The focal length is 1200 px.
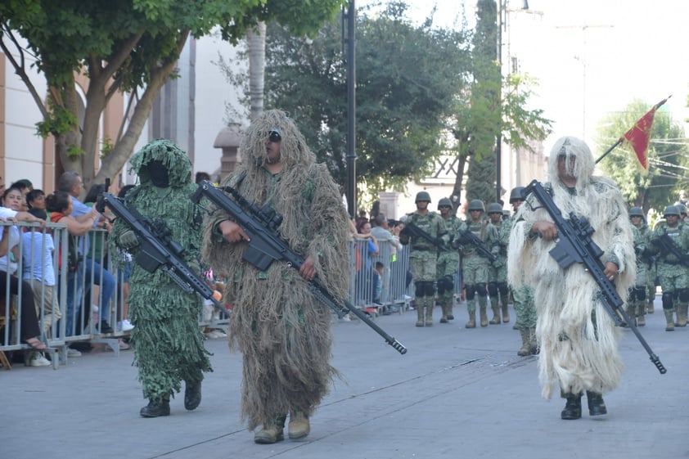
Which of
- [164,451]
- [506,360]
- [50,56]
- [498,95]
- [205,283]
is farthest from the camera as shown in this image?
[498,95]

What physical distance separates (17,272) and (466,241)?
27.1 feet

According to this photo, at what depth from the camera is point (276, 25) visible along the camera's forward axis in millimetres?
27125

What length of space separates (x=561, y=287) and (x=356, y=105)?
63.5 ft

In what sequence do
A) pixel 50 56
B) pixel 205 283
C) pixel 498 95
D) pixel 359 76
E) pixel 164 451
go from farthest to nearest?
pixel 498 95 > pixel 359 76 > pixel 50 56 > pixel 205 283 > pixel 164 451

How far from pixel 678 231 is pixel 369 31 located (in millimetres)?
11662

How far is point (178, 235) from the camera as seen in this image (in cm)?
827

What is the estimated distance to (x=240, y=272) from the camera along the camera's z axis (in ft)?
23.6

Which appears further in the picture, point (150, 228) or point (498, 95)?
point (498, 95)

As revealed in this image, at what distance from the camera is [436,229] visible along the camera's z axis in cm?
1752

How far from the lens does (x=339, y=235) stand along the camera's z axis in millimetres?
7051

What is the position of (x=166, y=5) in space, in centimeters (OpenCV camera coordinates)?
(-205, -259, 1391)

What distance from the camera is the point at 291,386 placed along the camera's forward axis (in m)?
6.98

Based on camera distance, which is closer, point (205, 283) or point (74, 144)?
point (205, 283)

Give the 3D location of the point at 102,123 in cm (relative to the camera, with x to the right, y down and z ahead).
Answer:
(-446, -196, 2223)

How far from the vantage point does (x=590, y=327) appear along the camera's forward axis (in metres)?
7.91

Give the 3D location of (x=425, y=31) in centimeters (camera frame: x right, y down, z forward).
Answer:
(188, -461, 2805)

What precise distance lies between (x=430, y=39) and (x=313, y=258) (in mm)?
21557

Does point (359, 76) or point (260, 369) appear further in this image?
point (359, 76)

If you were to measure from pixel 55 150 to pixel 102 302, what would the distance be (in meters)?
9.59

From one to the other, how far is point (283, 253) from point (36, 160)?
1388cm

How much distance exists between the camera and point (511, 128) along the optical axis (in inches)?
1304

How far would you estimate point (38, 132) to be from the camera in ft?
50.5
